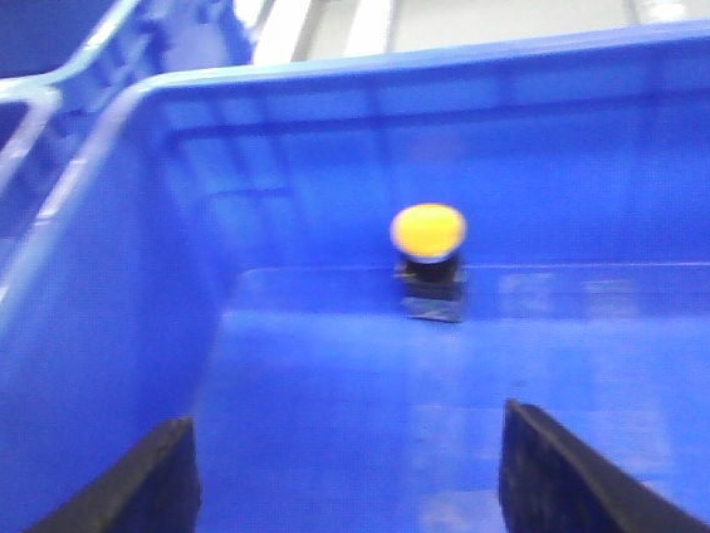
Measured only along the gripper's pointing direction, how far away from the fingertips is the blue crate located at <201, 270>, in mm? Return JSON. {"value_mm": 298}
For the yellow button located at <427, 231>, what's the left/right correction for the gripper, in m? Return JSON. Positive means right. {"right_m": 0.048}
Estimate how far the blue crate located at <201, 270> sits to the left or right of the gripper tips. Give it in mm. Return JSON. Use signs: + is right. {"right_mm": -96}
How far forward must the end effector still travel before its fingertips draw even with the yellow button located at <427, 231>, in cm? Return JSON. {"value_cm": 24.4}
